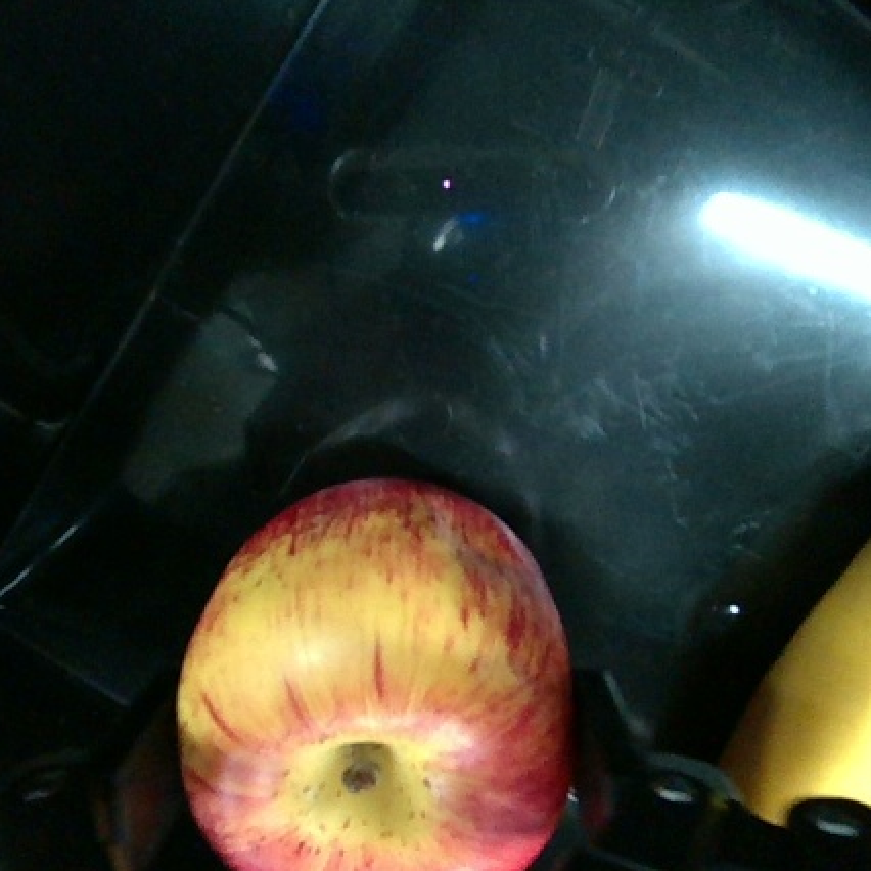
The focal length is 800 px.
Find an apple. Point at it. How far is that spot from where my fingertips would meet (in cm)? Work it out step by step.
Where the fingertips would meet: pixel (382, 725), depth: about 16.4 cm
Apple: pixel (373, 698), depth: about 11.8 cm
Forward = object depth - fingertip depth = 11.8 - 16.4 = -4.6 cm
Right of the fingertips: about 0.2 cm
Down from the fingertips: about -2.2 cm
Total distance = sqrt(forward^2 + right^2 + down^2) = sqrt((-4.6)^2 + 0.2^2 + (-2.2)^2) = 5.1 cm
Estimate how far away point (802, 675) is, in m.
0.162
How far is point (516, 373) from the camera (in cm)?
16.9
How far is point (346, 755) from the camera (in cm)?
13.0
